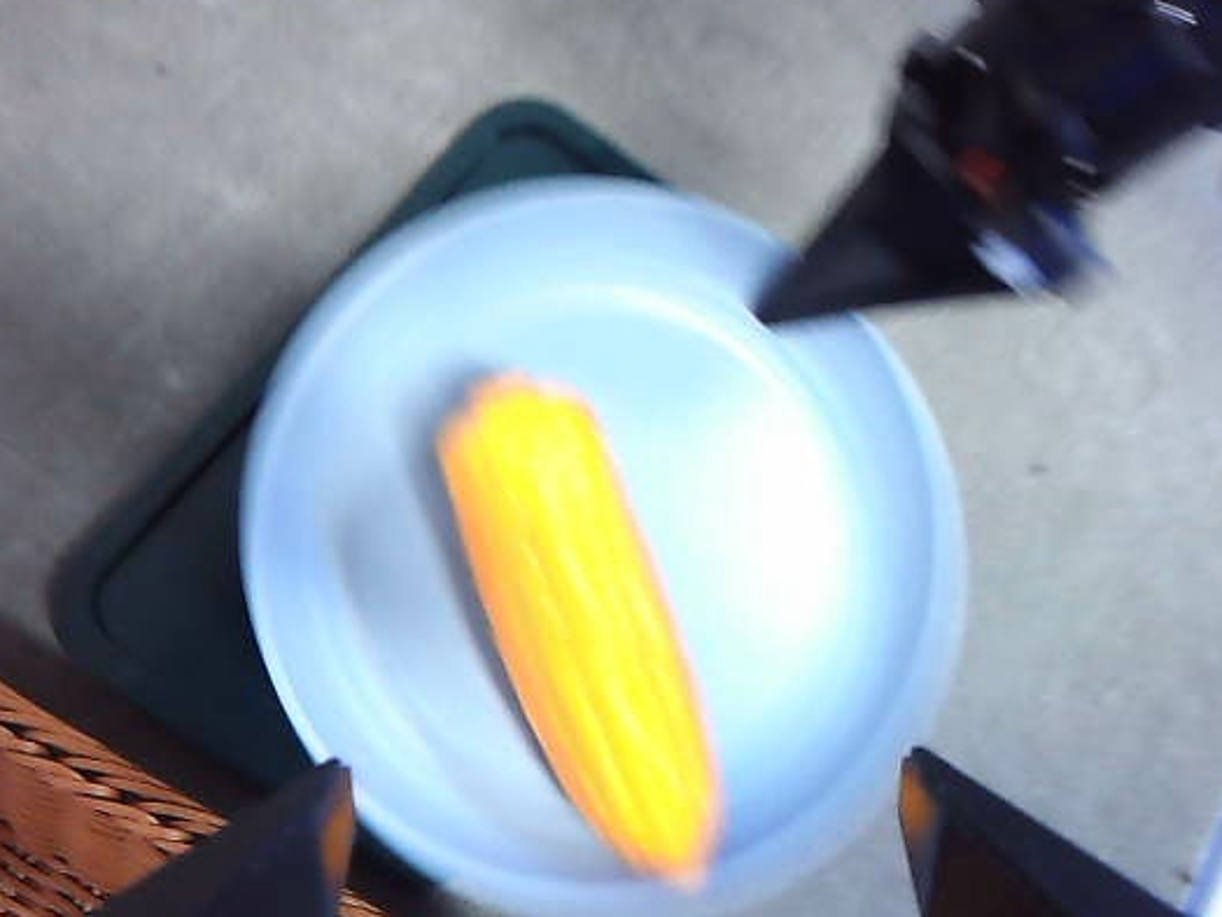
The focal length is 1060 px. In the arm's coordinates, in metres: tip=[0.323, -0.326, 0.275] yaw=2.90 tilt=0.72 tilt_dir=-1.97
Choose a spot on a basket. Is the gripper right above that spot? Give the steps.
Basket: pixel (10, 820)
Spot straight below the gripper: (534, 868)
Error right in the picture ≈ -0.156 m
Error up in the picture ≈ 0.012 m
Picture right, in the arm's axes = (cos(yaw), sin(yaw)) = (cos(2.90), sin(2.90)) = (-0.971, 0.239)
Picture up, in the arm's axes = (-sin(yaw), cos(yaw)) = (-0.239, -0.971)
Move = error right × picture right + error up × picture up = -0.156 × (-0.971, 0.239) + 0.012 × (-0.239, -0.971) = (0.149, -0.049) m
Goal = tip + move = (0.323, -0.326) + (0.149, -0.049) = (0.472, -0.375) m
Length of the move = √(0.149² + (-0.049)²) = 0.157 m
Lined up (within 0.02 m)? 0.157 ≥ 0.02, so no
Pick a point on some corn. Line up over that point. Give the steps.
Corn: pixel (558, 561)
Spot straight below the gripper: (534, 868)
Error right in the picture ≈ -0.001 m
Error up in the picture ≈ 0.075 m
Picture right, in the arm's axes = (cos(yaw), sin(yaw)) = (cos(2.90), sin(2.90)) = (-0.971, 0.239)
Picture up, in the arm's axes = (-sin(yaw), cos(yaw)) = (-0.239, -0.971)
Move = error right × picture right + error up × picture up = -0.001 × (-0.971, 0.239) + 0.075 × (-0.239, -0.971) = (-0.017, -0.073) m
Goal = tip + move = (0.323, -0.326) + (-0.017, -0.073) = (0.306, -0.399) m
Length of the move = √((-0.017)² + (-0.073)²) = 0.075 m
Lined up already (within 0.02 m)? 0.075 ≥ 0.02, so no
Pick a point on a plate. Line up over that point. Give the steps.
Plate: pixel (782, 456)
Spot straight below the gripper: (534, 868)
Error right in the picture ≈ 0.079 m
Error up in the picture ≈ 0.134 m
Picture right, in the arm's axes = (cos(yaw), sin(yaw)) = (cos(2.90), sin(2.90)) = (-0.971, 0.239)
Picture up, in the arm's axes = (-sin(yaw), cos(yaw)) = (-0.239, -0.971)
Move = error right × picture right + error up × picture up = 0.079 × (-0.971, 0.239) + 0.134 × (-0.239, -0.971) = (-0.109, -0.111) m
Goal = tip + move = (0.323, -0.326) + (-0.109, -0.111) = (0.214, -0.437) m
Length of the move = √((-0.109)² + (-0.111)²) = 0.156 m
Lined up already (within 0.02 m)? 0.156 ≥ 0.02, so no
